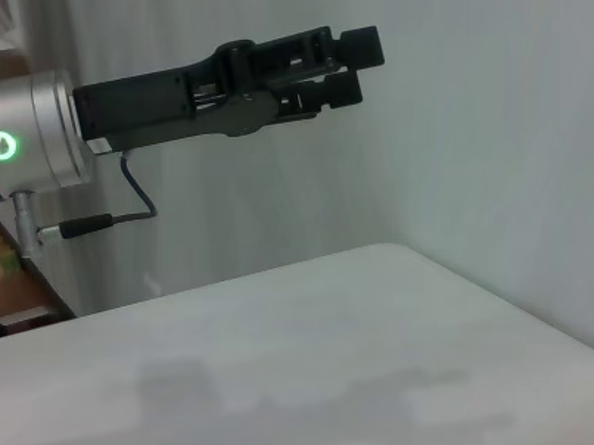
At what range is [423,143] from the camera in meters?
0.785

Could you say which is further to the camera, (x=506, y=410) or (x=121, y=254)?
(x=121, y=254)

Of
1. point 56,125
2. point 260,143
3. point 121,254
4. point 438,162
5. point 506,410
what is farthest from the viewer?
point 121,254

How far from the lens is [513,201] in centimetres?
69.5

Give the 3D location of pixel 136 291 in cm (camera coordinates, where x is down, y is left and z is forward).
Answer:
(13.3, 31.1, 174.6)

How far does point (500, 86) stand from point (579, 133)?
0.279 ft

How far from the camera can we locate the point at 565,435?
0.564m

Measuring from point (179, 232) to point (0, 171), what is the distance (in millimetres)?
1130

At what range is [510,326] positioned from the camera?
699 millimetres

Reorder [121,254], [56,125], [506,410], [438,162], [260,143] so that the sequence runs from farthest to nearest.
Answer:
[121,254] → [260,143] → [438,162] → [506,410] → [56,125]

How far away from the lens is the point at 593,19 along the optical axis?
0.581 meters

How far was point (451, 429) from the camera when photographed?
58.0 cm

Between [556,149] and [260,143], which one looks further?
[260,143]

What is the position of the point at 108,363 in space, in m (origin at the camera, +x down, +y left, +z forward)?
(0.109, 0.146, 0.701)

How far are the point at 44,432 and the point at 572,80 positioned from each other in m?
0.436

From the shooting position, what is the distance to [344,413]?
61.0cm

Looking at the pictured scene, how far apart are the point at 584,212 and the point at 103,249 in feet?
4.618

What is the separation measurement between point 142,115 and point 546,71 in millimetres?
403

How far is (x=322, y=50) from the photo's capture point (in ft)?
0.946

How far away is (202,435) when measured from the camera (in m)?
0.603

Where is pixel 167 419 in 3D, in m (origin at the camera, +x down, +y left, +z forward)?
(0.136, 0.089, 0.624)

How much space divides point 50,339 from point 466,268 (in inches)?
13.94

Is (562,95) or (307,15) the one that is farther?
(307,15)
